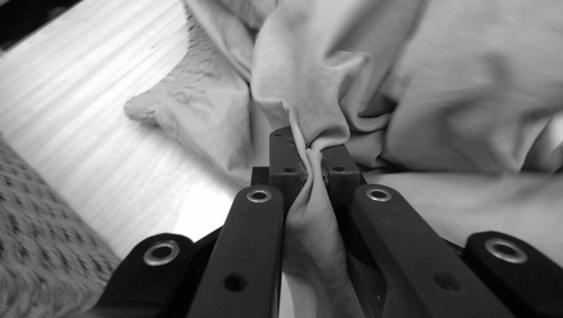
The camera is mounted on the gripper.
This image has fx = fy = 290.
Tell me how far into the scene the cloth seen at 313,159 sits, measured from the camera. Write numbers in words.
Ten centimetres
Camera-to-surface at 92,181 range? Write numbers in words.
Twenty-two centimetres
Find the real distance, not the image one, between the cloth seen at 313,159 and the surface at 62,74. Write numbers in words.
Thirty-three centimetres
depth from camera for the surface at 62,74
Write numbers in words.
Thirty centimetres
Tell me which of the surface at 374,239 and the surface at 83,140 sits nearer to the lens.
The surface at 374,239
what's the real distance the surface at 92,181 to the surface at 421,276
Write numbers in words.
Twenty-five centimetres
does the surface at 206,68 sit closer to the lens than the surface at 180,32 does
Yes
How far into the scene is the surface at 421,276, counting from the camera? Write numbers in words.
Five centimetres
